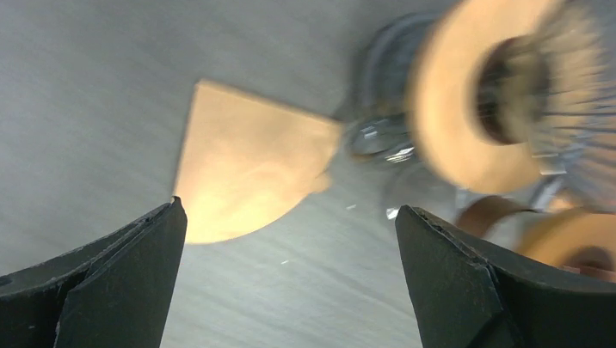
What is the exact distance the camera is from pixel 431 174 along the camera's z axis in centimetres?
33.7

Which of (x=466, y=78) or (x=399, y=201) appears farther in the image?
(x=399, y=201)

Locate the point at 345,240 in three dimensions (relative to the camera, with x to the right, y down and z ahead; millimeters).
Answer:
(33, 58, 328)

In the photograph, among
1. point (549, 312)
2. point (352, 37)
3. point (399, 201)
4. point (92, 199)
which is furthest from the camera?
point (399, 201)

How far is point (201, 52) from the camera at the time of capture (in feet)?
0.837

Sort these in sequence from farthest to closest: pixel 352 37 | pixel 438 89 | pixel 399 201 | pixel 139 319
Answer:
1. pixel 399 201
2. pixel 352 37
3. pixel 438 89
4. pixel 139 319

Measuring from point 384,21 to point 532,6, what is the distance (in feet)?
0.362

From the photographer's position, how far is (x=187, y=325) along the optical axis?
306 millimetres

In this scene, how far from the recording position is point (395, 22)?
290mm

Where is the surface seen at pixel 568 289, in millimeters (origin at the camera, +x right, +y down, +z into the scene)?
(44, 20, 64)

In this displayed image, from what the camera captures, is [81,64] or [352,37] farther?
[352,37]

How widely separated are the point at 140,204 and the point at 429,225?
0.222m

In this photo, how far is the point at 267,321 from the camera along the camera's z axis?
32.7 centimetres

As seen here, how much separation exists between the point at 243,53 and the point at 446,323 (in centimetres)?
22.1

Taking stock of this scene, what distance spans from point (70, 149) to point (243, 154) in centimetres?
11.6

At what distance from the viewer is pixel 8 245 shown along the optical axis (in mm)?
250

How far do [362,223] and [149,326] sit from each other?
0.238 metres

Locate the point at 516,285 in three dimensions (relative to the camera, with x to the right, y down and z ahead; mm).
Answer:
(40, 21, 72)

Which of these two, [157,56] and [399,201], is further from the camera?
[399,201]

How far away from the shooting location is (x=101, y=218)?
10.41 inches

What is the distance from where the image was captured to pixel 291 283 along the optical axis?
0.324 meters

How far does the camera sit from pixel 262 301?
32.0cm

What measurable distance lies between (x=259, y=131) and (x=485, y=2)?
0.165 meters
